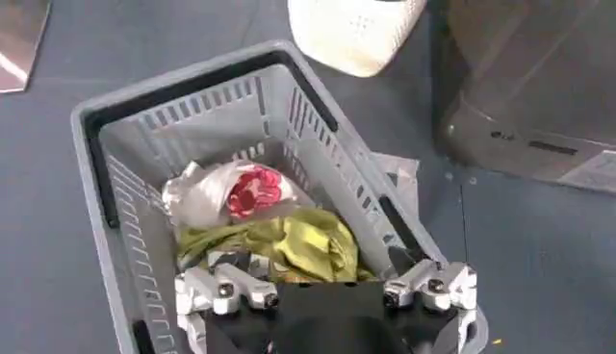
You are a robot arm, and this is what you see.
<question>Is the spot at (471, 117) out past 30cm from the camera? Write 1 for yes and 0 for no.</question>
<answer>1</answer>
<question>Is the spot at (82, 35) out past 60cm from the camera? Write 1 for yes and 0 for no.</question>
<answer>1</answer>
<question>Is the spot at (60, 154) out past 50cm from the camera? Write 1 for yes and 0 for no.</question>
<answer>1</answer>
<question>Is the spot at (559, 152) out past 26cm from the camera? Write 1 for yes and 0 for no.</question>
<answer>1</answer>
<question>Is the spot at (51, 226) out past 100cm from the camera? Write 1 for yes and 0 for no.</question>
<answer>0</answer>
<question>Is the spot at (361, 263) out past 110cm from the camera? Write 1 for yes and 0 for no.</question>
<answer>0</answer>
